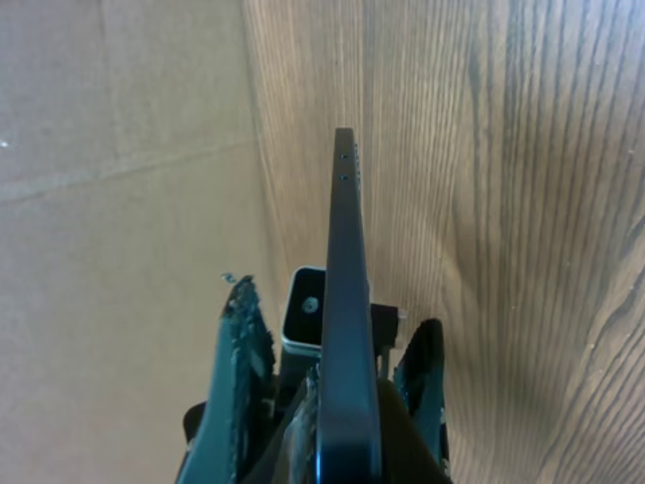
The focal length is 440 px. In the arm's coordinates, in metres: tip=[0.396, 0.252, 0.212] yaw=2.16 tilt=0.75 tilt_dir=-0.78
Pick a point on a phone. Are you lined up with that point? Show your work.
Phone: at (344, 269)
Where the gripper would land if lowered straight down: (640, 145)
Gap right in the image ≈ -0.016 m
Gap up in the image ≈ 0.021 m, ignoring height (the point only appears below the landing spot because of the viewpoint)
Image right, in the arm's axes = (cos(yaw), sin(yaw)) = (cos(2.16), sin(2.16)) = (-0.556, 0.831)
Image up, in the arm's axes = (-sin(yaw), cos(yaw)) = (-0.831, -0.556)
Move = gap right × image right + gap up × image up = -0.016 × (-0.556, 0.831) + 0.021 × (-0.831, -0.556) = (-0.009, -0.025) m
Target = tip + move = (0.396, 0.252) + (-0.009, -0.025) = (0.387, 0.227) m
Distance to move = √((-0.009)² + (-0.025)²) = 0.027 m
Lined up (within 0.02 m)? 0.027 ≥ 0.02, so no
